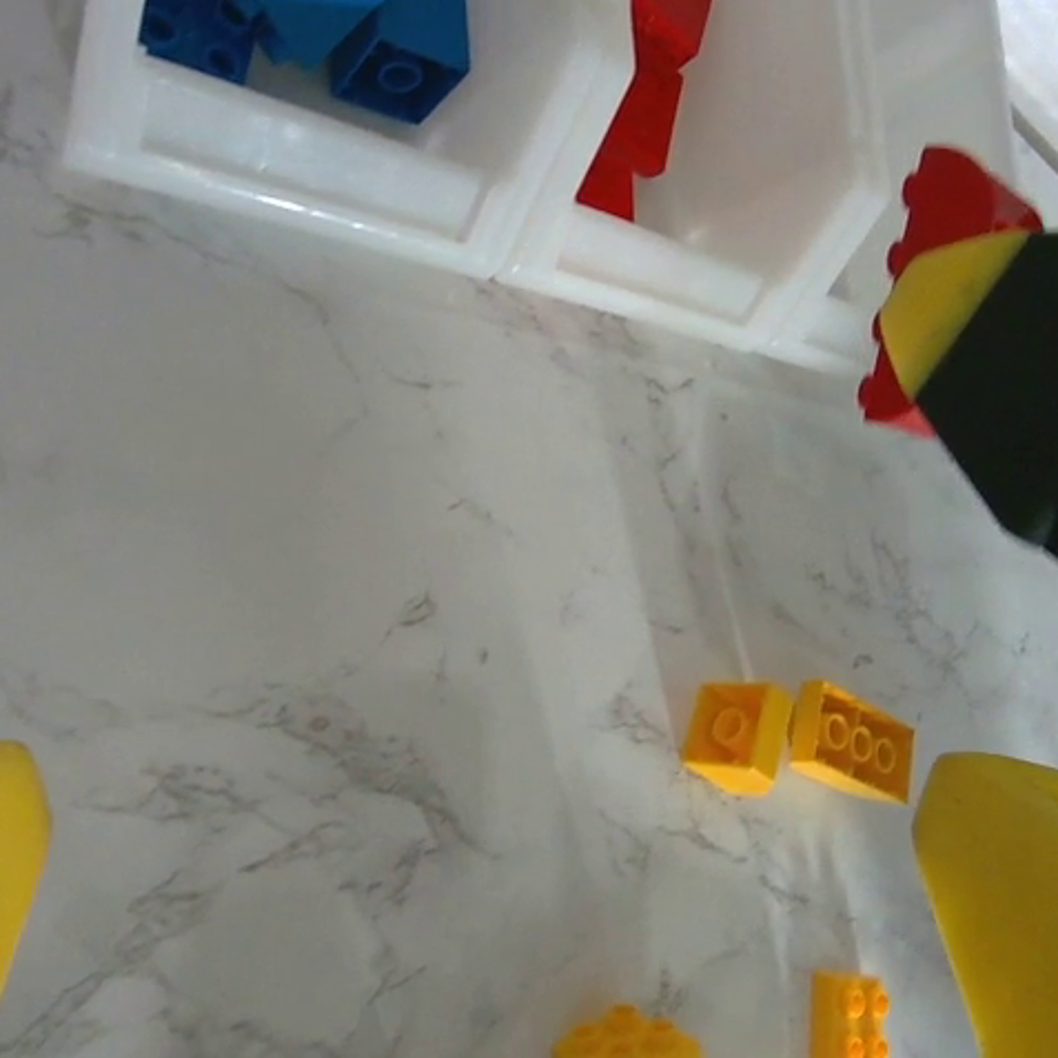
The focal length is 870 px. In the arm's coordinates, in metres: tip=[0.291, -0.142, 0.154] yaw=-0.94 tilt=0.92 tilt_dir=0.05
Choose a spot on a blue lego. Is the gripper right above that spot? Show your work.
Blue lego: at (402, 60)
Where the gripper would land: (137, 744)
Gap right in the picture ≈ 0.050 m
Gap up in the picture ≈ 0.197 m
Picture right, in the arm's axes = (cos(yaw), sin(yaw)) = (cos(-0.94), sin(-0.94)) = (0.590, -0.808)
Picture up, in the arm's axes = (-sin(yaw), cos(yaw)) = (0.808, 0.590)
Move = gap right × picture right + gap up × picture up = 0.050 × (0.590, -0.808) + 0.197 × (0.808, 0.590) = (0.189, 0.076) m
Goal = tip + move = (0.291, -0.142) + (0.189, 0.076) = (0.480, -0.066) m
Distance to move = √(0.189² + 0.076²) = 0.204 m
Lined up (within 0.02 m)? 0.204 ≥ 0.02, so no
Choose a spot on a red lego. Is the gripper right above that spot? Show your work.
Red lego: at (954, 202)
Where the gripper would land: (137, 744)
Gap right in the picture ≈ 0.124 m
Gap up in the picture ≈ 0.117 m
Picture right, in the arm's axes = (cos(yaw), sin(yaw)) = (cos(-0.94), sin(-0.94)) = (0.590, -0.808)
Picture up, in the arm's axes = (-sin(yaw), cos(yaw)) = (0.808, 0.590)
Move = gap right × picture right + gap up × picture up = 0.124 × (0.590, -0.808) + 0.117 × (0.808, 0.590) = (0.168, -0.031) m
Goal = tip + move = (0.291, -0.142) + (0.168, -0.031) = (0.459, -0.173) m
Distance to move = √(0.168² + (-0.031)²) = 0.171 m
Lined up (within 0.02 m)? 0.171 ≥ 0.02, so no
